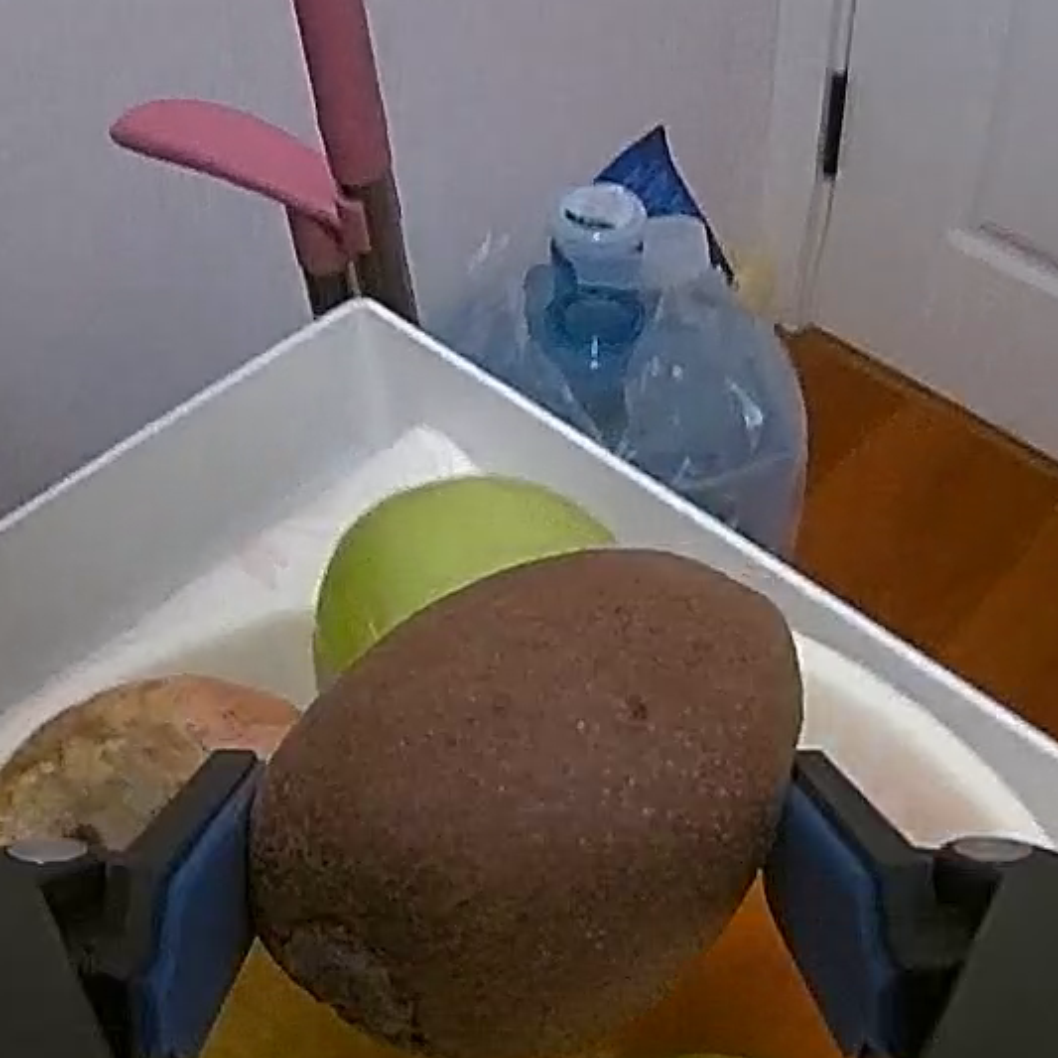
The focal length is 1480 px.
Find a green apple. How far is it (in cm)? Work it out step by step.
Location: (427, 540)
Edges: (313, 613), (552, 492)
Size in pixels = √((552 − 313)² + (613 − 492)²) = 268 px
True size ≈ 4.1 cm
Depth = focal length × true size / size in pixels = 1480 × 4.1 / 268 = 22.6 cm
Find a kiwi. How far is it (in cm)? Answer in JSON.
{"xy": [527, 808], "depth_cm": 11.7}
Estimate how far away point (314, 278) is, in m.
0.514
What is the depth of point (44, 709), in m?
0.269
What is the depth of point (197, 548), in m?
0.293
